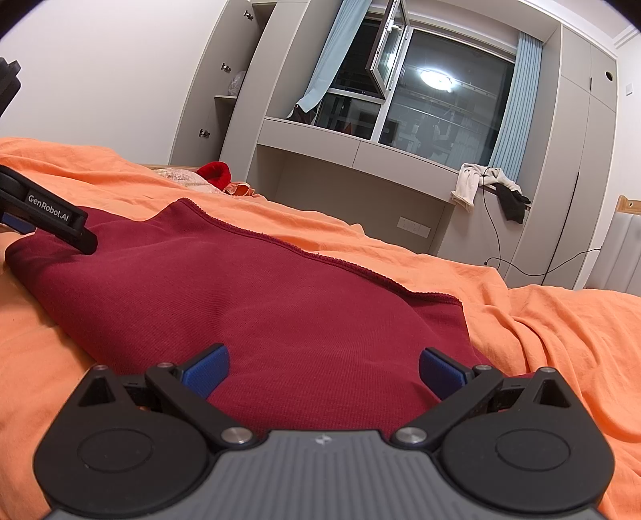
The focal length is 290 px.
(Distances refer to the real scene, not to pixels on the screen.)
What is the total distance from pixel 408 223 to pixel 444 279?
73.61 inches

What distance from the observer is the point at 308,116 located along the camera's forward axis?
2.005 metres

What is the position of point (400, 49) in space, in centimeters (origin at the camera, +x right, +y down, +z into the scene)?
(68.5, -203.4, 203.2)

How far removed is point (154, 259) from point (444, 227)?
1906 mm

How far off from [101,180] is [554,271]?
223.6 cm

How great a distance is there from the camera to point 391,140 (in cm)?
242.9

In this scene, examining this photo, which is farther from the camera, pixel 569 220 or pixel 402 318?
pixel 569 220

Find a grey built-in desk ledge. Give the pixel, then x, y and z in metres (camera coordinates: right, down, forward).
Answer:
[361,160], at (0.233, -0.723, 1.773)

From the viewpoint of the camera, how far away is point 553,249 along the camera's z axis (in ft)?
4.856

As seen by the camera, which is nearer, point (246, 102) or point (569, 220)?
point (569, 220)

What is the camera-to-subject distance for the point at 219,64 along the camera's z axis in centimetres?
178.6

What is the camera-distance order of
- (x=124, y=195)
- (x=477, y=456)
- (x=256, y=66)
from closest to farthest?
1. (x=477, y=456)
2. (x=124, y=195)
3. (x=256, y=66)

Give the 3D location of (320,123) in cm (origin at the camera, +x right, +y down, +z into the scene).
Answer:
(-3.8, -139.0, 248.0)

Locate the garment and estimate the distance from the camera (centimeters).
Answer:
[261,304], 20.1 centimeters

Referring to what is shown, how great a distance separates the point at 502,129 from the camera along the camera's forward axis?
5.868 feet

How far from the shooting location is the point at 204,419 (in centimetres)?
6.2

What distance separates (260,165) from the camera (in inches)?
82.55

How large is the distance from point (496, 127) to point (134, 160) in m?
3.002

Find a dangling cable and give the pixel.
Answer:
(498, 246)

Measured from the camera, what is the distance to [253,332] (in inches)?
6.86
